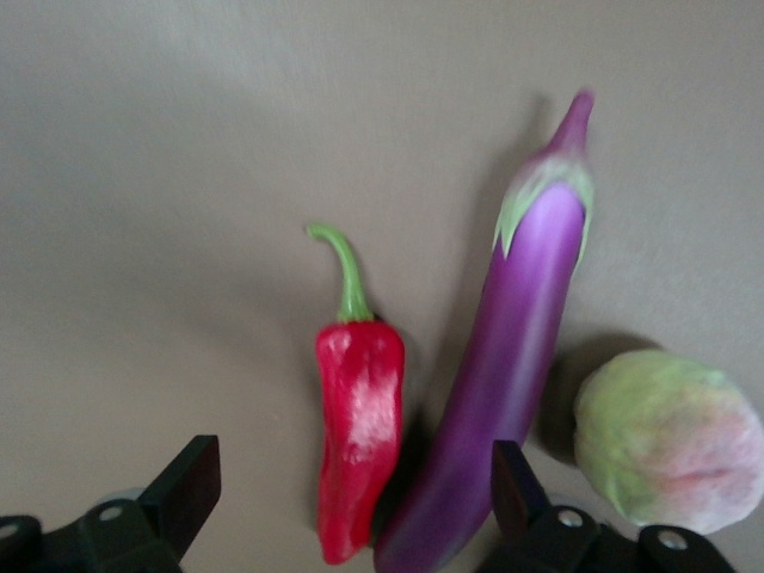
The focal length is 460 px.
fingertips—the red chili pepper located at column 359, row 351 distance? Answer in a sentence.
The gap is 5.5 cm.
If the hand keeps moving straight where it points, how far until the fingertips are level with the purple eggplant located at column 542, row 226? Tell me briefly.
Roughly 3.0 cm ahead of the tips.
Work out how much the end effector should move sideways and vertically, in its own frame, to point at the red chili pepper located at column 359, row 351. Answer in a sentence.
It's 0.1 cm to the left and 3.2 cm up.
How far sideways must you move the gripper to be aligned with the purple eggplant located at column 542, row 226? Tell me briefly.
Around 7.4 cm to the right.
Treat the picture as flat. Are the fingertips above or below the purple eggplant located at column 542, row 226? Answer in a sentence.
In the picture, the fingertips are below the purple eggplant located at column 542, row 226.
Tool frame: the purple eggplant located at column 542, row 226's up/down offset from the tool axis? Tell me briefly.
Roughly 8.6 cm up.
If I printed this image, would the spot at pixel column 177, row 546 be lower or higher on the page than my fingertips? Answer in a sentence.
In the image, the spot at pixel column 177, row 546 appears lower than the fingertips.
